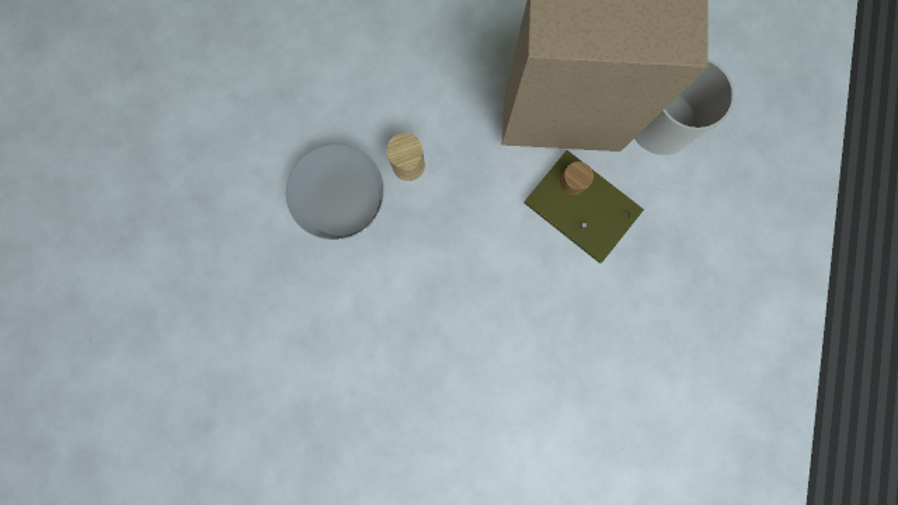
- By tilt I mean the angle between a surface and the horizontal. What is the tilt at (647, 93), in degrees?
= 90
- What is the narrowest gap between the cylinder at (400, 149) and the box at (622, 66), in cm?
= 10
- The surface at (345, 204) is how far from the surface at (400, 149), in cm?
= 11
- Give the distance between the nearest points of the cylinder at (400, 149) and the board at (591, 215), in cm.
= 14
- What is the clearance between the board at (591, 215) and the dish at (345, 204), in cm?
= 18
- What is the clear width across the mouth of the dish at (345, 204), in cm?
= 12
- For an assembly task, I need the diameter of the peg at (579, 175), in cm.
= 4
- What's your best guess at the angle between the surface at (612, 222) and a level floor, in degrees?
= 1
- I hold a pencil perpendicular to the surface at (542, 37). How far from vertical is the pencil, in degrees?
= 0
